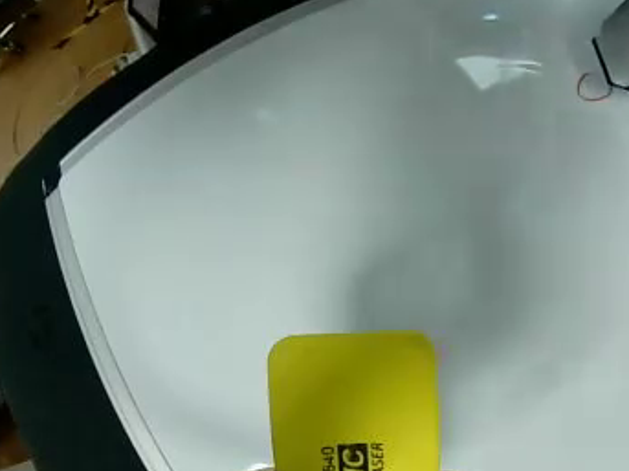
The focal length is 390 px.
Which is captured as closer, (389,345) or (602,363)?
(389,345)

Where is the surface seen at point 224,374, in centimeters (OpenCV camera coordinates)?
(-5.1, 7.5, 20.0)

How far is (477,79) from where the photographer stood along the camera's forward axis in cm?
21.9

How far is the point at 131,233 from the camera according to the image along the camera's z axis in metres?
0.231

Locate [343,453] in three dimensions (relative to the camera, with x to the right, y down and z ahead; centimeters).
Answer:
(0.7, 5.7, 9.0)

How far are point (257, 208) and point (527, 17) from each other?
24.2 cm

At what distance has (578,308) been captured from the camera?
0.177 metres

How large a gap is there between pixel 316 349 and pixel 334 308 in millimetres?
98

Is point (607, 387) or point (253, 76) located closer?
point (607, 387)

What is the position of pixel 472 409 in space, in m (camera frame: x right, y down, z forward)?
(0.082, 0.089, 0.174)

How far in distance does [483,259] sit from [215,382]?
162 mm

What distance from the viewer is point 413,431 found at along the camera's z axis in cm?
8.9

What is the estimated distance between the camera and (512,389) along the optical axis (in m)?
0.173

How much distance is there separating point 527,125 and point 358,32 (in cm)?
12.7

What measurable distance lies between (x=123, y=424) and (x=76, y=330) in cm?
7.3

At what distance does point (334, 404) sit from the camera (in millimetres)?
95

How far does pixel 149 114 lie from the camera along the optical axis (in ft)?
0.828

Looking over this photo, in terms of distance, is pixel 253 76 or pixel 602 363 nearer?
pixel 602 363

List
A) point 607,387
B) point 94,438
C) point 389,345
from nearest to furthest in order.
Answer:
point 389,345, point 607,387, point 94,438

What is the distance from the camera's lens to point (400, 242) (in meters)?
0.202

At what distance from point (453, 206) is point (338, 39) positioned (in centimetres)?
13.9

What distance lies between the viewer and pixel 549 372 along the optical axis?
0.172m

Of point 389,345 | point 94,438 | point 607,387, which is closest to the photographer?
point 389,345
